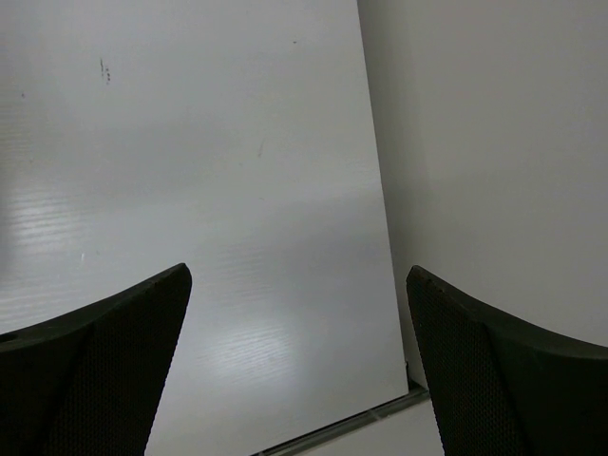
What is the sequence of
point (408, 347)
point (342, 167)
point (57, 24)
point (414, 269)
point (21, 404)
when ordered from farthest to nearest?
point (408, 347)
point (342, 167)
point (57, 24)
point (414, 269)
point (21, 404)

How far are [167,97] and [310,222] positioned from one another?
0.524 ft

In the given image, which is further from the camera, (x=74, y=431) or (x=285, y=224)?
(x=285, y=224)

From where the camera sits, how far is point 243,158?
0.323m

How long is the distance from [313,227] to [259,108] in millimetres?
117

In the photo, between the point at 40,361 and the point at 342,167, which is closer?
the point at 40,361

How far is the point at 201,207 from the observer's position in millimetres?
309

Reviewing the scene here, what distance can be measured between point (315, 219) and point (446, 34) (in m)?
0.209

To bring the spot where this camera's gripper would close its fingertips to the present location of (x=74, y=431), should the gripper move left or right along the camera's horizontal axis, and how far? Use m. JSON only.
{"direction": "left", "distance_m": 0.044}

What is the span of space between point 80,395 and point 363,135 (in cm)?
32.9

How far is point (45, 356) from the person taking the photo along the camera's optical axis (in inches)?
2.71

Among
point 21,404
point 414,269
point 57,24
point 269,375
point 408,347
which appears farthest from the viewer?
point 408,347

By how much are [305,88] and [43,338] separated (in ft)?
1.018

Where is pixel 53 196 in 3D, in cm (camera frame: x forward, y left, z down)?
(26.9, 18.9, -2.1)

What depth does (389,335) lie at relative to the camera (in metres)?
0.379

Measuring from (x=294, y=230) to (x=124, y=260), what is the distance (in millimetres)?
142

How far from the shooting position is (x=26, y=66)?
263mm

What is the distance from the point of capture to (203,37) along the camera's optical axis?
1.013 ft

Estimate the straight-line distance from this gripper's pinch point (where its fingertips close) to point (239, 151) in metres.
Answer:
0.199

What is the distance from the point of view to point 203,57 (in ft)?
1.013

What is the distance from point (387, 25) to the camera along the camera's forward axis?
36.4 centimetres

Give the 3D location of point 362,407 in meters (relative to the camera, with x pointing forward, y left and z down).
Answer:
(0.368, -0.050, 0.180)

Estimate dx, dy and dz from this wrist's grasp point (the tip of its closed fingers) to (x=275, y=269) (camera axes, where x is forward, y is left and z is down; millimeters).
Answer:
(184, 27, 20)

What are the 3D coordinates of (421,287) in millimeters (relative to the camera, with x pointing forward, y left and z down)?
(129, -38, 22)

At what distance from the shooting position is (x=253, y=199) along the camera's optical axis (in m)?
0.326

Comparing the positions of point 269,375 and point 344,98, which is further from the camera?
point 344,98

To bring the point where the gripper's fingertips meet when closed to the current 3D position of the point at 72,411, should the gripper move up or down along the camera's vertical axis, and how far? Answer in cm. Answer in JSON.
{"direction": "down", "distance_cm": 2.0}
